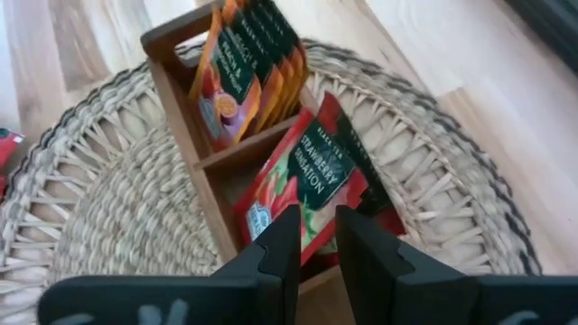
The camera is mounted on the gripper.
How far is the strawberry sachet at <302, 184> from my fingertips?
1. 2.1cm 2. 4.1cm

1. 2.1cm

